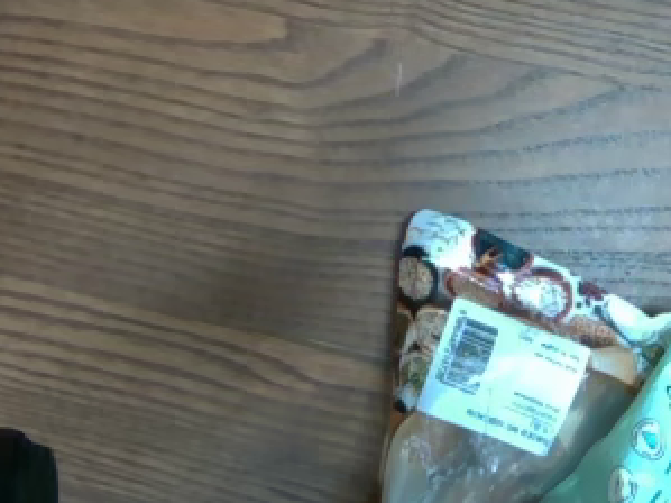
For this image, determine the depth of the surface at <490, 106>. I need it in inches. Roughly is fine.
=> 11 inches
Camera-to-surface at <48, 328> range, in inches? Roughly is fine.
=> 12 inches
Estimate how far from the lens the surface at <436, 16> is. I need it in inches. Roughly is fine.
=> 11 inches
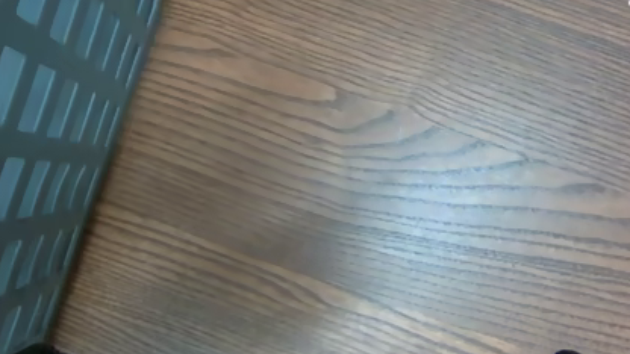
For this image, determine the depth of the surface at <74, 327>. I need it in inches. Roughly is fine.
=> 13 inches
Camera-to-surface at <570, 127> range, in inches? Roughly is fine.
=> 13 inches
Estimate how far from the lens the surface at <367, 147> is. I need it in inches. Roughly is fine.
=> 13 inches
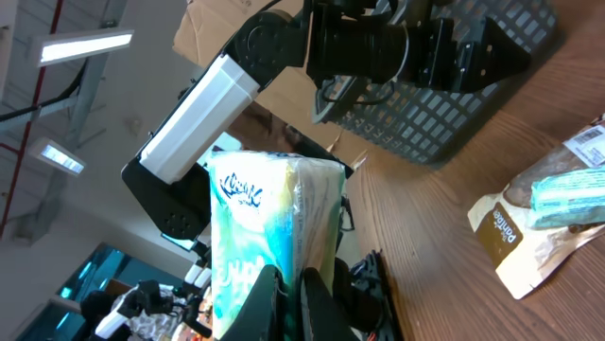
For this image, determine the depth of the surface at <159, 299>. I need it in inches. Roughly is fine.
=> 42 inches
Camera-to-surface at <84, 188> range, in inches? Roughly is fine.
=> 145 inches
Estimate how far from the lens the surface at <581, 324> is. I need it in inches. Roughly is fine.
=> 12 inches
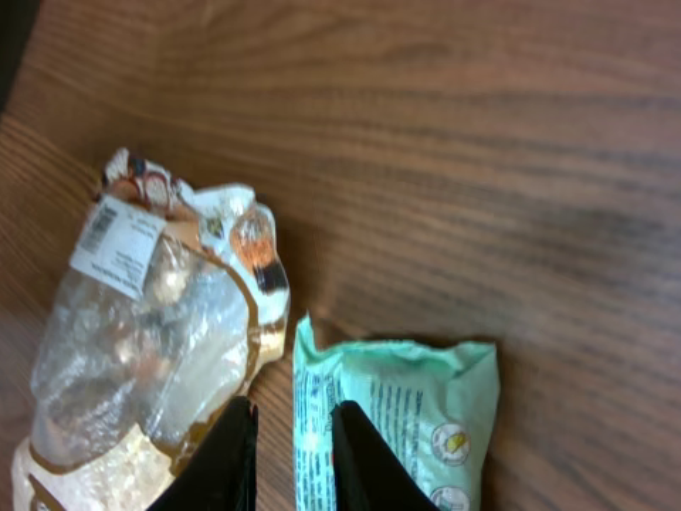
For this image, determine the depth of the surface at <600, 305>. I need it in inches. Roughly is fine.
=> 6 inches
Camera-to-surface at <10, 335> range, in inches? Roughly is fine.
=> 12 inches
Estimate how far from the lens the surface at <511, 163> is. I need it in inches. Roughly is fine.
=> 7 inches
